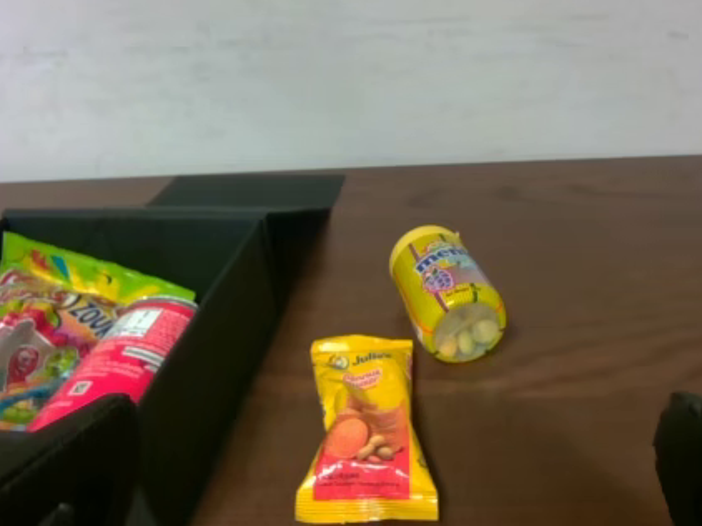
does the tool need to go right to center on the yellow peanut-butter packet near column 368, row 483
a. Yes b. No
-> b
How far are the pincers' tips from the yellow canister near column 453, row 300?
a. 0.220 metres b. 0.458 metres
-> a
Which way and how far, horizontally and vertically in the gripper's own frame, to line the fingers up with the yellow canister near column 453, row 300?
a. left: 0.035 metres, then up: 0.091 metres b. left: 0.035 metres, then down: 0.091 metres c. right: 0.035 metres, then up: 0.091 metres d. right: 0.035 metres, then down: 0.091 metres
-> d
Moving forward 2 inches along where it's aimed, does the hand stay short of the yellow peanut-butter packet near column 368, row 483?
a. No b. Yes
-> b
